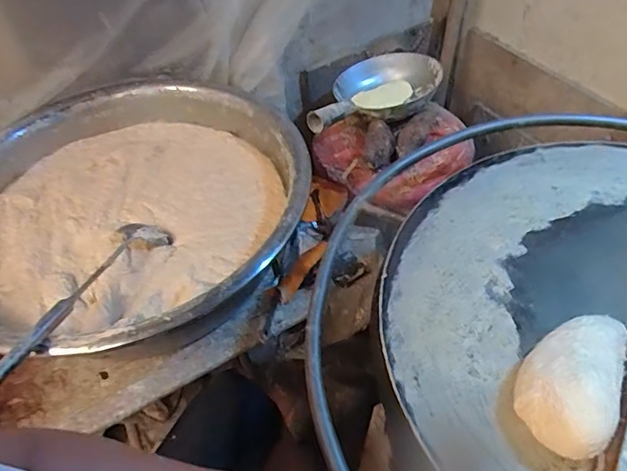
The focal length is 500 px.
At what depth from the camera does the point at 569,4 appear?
110.1 cm

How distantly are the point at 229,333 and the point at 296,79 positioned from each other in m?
0.670

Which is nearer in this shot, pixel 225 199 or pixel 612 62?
pixel 225 199

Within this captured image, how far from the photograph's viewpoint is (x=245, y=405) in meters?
0.768

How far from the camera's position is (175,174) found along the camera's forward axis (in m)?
0.959

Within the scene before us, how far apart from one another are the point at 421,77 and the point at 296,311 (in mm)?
590

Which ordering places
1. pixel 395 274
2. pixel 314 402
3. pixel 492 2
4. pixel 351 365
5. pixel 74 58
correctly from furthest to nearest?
1. pixel 351 365
2. pixel 492 2
3. pixel 74 58
4. pixel 395 274
5. pixel 314 402

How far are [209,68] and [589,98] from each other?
33.52 inches

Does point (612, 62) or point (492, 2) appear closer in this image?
point (612, 62)

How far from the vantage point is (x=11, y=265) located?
825mm

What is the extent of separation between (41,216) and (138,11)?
420mm

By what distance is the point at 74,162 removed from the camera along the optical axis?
0.978 metres

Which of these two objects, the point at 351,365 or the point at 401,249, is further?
the point at 351,365

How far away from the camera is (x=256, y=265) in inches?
27.46

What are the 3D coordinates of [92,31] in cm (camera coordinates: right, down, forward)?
(-41.1, -38.2, 96.0)

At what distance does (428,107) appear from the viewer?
1.012m

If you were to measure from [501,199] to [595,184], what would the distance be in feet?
0.451

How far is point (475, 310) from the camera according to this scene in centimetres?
58.3

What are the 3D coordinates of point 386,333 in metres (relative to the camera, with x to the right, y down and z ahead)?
(0.084, 0.113, 0.578)

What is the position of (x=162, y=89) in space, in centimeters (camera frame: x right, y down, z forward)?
(-30.8, -29.6, 104.1)

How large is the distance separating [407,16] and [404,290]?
2.961ft

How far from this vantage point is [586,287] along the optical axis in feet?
1.909

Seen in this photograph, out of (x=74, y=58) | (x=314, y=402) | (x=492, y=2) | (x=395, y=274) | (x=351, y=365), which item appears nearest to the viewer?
(x=314, y=402)
